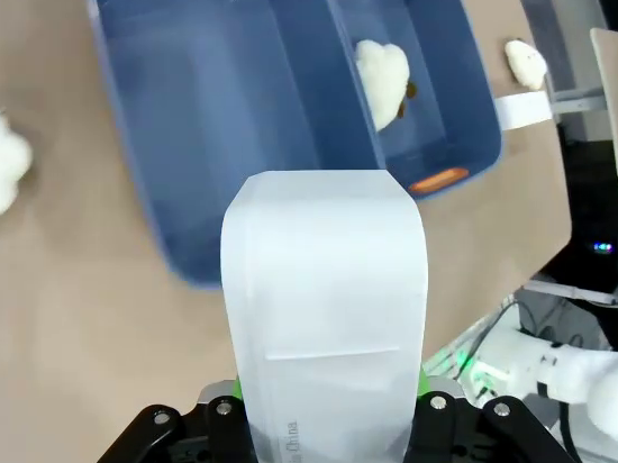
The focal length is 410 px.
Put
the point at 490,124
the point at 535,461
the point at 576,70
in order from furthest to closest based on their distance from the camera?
1. the point at 576,70
2. the point at 490,124
3. the point at 535,461

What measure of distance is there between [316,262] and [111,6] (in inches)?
14.08

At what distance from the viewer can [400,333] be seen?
8.9 cm

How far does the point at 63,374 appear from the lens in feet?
0.99

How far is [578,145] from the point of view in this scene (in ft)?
6.94

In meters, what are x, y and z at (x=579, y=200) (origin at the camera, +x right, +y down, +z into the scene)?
(1.206, -0.146, 1.543)

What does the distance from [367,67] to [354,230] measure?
356 millimetres

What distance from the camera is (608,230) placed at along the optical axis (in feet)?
4.71

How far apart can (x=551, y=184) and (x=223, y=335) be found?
0.67 metres

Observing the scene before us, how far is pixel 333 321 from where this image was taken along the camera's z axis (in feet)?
0.29

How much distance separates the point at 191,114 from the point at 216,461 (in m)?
0.33

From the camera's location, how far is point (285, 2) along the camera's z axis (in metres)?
0.36

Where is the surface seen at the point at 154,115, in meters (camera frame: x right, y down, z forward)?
(-0.137, -0.104, 0.335)

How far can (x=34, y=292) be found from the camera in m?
0.29

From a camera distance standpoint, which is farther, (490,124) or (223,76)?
(490,124)

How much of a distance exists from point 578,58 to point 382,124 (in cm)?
319.6

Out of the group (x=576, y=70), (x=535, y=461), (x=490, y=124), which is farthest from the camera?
(x=576, y=70)

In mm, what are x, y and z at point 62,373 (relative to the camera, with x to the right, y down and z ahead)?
(-220, 125, 302)

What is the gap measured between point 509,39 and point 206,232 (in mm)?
624

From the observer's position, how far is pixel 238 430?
9.4 cm

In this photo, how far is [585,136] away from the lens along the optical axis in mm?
2323

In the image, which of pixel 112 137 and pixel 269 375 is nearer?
pixel 269 375

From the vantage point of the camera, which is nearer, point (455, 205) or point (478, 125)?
point (478, 125)
